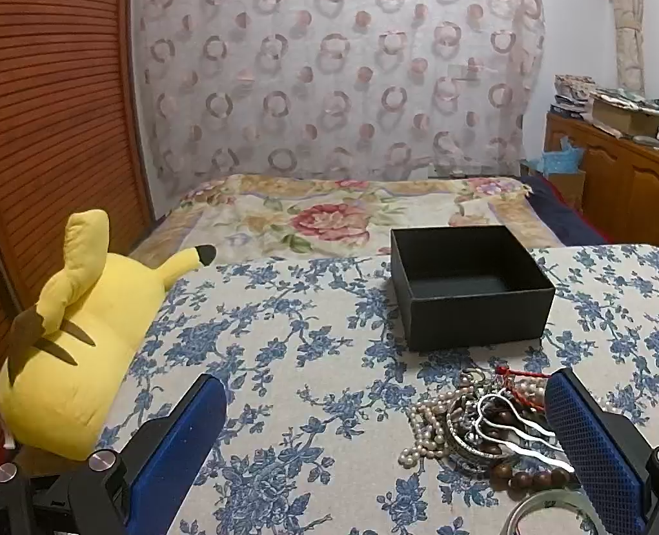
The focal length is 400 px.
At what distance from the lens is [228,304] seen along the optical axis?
16.14 inches

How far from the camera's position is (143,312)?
61.1 cm

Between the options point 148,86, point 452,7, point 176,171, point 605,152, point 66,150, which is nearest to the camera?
point 66,150

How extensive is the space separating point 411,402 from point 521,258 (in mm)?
186

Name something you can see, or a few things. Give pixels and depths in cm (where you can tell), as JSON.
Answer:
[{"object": "open black box", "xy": [471, 286]}, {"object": "floral cover", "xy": [348, 219], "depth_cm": 127.1}, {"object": "yellow plush toy", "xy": [77, 348], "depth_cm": 49.1}]

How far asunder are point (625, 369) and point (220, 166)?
87.17 inches

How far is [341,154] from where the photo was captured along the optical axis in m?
2.170

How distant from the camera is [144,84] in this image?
1.923 metres

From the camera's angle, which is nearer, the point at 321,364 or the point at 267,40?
the point at 321,364

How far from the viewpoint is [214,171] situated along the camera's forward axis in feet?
7.205

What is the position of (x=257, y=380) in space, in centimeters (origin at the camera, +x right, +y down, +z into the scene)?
(-6.0, 9.2, 31.5)

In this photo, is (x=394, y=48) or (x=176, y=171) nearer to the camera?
(x=394, y=48)

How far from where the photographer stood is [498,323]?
1.020ft

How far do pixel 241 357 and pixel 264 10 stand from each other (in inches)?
80.53

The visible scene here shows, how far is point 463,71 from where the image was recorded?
1915 mm

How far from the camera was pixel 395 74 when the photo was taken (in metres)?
1.952

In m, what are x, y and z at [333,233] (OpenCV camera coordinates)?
(0.011, -0.099, 1.174)

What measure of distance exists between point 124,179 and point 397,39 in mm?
1553
